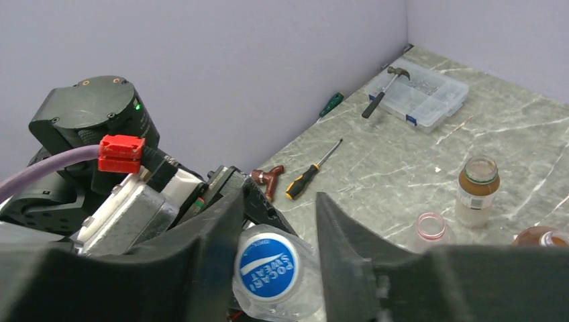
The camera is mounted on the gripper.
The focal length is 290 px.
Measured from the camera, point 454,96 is 649 millimeters away.
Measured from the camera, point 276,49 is 660 millimeters away.
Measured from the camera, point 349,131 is 747 millimeters away.
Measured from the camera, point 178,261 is 68 millimeters away.
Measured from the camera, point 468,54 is 700 millimeters away.
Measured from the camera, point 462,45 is 699 millimeters away.
